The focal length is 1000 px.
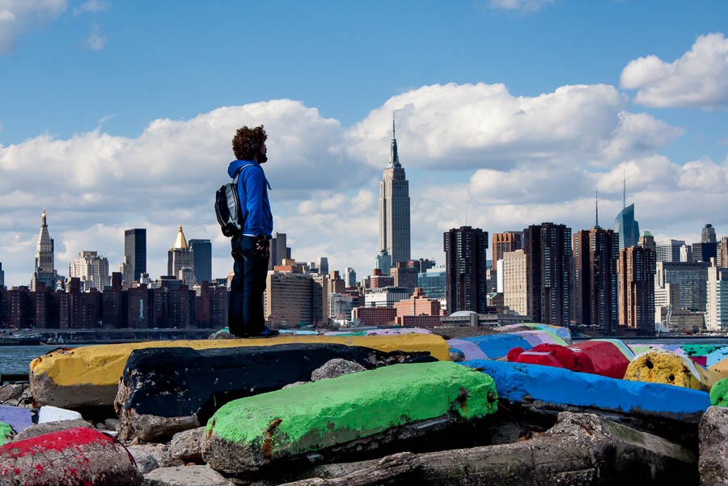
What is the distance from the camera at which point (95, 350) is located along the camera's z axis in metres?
8.80

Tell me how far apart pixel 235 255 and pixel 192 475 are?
477cm

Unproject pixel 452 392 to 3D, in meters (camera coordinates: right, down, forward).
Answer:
(0.56, 0.94, 6.34)

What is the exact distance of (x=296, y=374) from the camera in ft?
26.0

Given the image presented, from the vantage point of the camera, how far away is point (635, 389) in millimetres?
7137

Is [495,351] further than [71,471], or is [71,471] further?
[495,351]

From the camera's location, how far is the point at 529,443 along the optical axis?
6.11m

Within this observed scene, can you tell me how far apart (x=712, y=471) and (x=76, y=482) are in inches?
156

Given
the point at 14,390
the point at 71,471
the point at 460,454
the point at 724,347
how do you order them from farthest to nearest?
the point at 724,347, the point at 14,390, the point at 460,454, the point at 71,471

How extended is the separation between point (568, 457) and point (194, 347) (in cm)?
420

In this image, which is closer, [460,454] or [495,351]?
[460,454]

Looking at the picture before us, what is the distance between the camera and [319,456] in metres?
5.72

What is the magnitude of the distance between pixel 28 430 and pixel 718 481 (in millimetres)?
4377

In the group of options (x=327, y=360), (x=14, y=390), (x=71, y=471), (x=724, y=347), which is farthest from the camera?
(x=724, y=347)

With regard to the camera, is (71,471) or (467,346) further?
(467,346)

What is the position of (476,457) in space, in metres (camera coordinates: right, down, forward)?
(0.66, 1.25, 5.88)

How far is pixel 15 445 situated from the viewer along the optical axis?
5.05m

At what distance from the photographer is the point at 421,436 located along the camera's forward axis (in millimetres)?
6148

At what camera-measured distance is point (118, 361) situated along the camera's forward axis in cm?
866

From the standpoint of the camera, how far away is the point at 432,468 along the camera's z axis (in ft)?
18.5

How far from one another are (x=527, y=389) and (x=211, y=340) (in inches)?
155

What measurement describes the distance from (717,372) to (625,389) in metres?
3.80

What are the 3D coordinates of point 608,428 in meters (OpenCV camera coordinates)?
(1.55, 1.18, 6.38)
